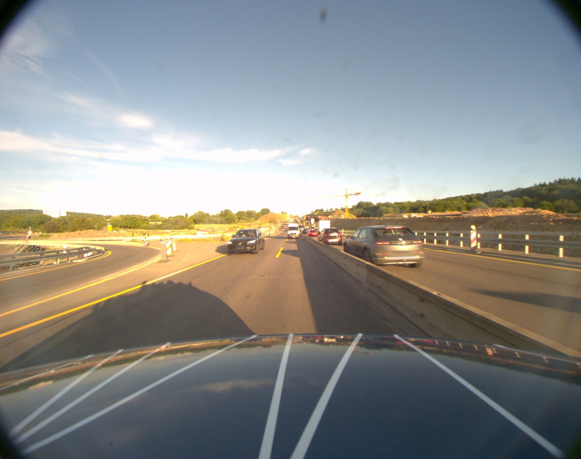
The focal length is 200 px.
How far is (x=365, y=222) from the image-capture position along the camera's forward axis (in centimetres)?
5652

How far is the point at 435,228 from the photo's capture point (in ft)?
89.5

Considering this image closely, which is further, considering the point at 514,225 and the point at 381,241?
the point at 514,225

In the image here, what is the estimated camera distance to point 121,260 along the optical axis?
1463 centimetres

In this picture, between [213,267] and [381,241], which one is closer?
[381,241]

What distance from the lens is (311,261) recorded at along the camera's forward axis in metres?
10.6

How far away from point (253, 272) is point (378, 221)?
47.1 m

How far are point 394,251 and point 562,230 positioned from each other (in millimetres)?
18038

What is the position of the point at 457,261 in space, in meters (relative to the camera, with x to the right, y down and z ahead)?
(7.44, 1.32, 9.14)

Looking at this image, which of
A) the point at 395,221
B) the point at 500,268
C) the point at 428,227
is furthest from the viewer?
the point at 395,221

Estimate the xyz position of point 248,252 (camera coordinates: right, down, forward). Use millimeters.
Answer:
(-2693, 1282, 12780)

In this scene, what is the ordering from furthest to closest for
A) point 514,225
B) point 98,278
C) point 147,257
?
point 514,225 → point 147,257 → point 98,278

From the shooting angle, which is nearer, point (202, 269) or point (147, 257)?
point (202, 269)

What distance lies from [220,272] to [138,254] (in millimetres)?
15844

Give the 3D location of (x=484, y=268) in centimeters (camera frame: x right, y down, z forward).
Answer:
(714, 135, 757)

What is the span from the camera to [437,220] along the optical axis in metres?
28.4

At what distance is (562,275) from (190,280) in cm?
1210

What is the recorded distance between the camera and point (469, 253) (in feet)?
36.8

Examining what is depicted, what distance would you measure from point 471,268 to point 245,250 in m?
10.8

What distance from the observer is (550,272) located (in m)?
6.71

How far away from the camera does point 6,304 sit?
541 centimetres

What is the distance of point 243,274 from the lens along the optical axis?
26.2 feet

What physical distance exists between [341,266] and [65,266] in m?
16.3
